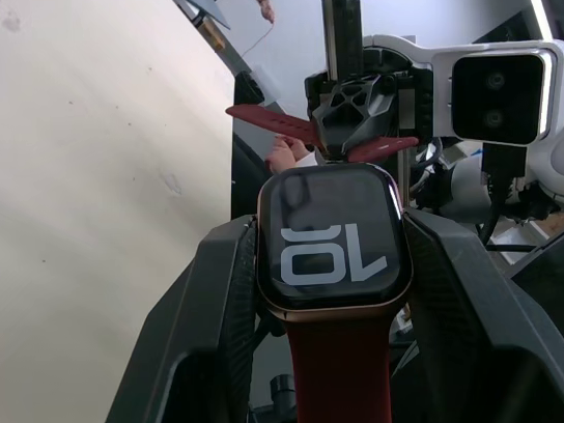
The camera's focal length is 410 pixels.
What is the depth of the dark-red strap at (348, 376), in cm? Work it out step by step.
Actual size ≈ 2.1 cm
Edge pixels: (294, 378), (388, 376)
Apparent size = √((388 - 294)² + (378 - 376)²) = 94 px
Distance = focal length · actual size / apparent size = 410 · 2.1 / 94 = 9.2 cm
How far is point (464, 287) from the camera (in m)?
0.064
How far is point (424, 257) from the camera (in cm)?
8.2
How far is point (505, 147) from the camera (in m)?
0.223
